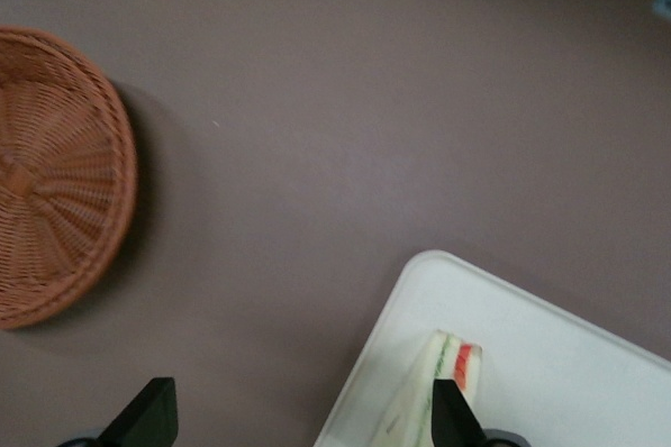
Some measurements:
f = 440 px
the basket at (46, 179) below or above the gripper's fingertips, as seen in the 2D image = Above.
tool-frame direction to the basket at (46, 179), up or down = Up.
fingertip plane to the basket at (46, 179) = 12.0 inches.
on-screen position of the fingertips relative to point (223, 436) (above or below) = Above.
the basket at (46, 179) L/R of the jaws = Left.
